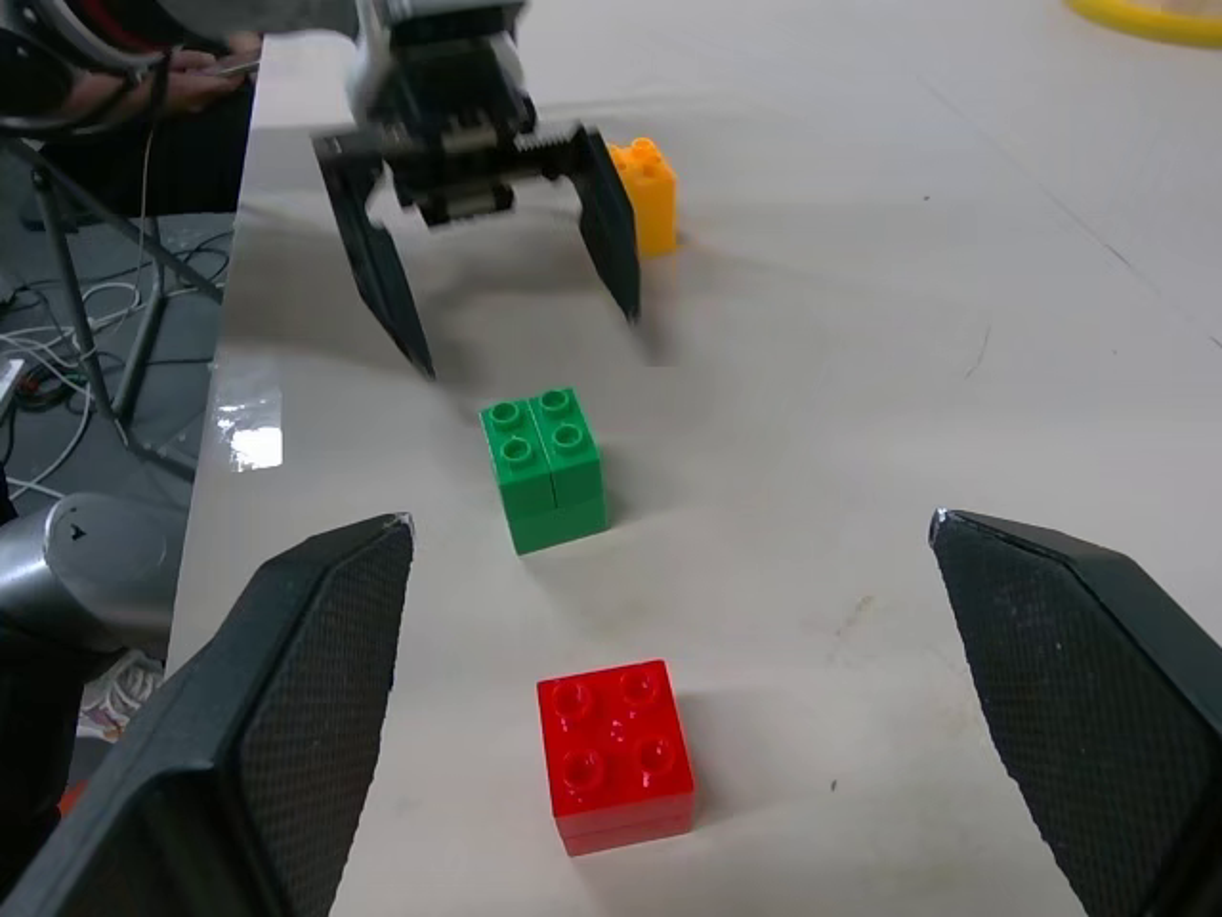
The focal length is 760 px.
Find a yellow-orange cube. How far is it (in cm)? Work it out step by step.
Location: (646, 190)
Endpoints: (634, 138), (669, 253)
Span in the image = sqrt((669 - 634)**2 + (253 - 138)**2) = 120 px
Real span ~ 5.0 cm
Depth = focal length * real span / span in the image = 760 * 5.0 / 120 = 31.7 cm
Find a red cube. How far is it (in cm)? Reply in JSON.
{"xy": [615, 753], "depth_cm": 16.0}
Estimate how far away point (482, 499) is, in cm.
25.3
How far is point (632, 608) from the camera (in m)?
0.224
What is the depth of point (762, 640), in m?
0.214
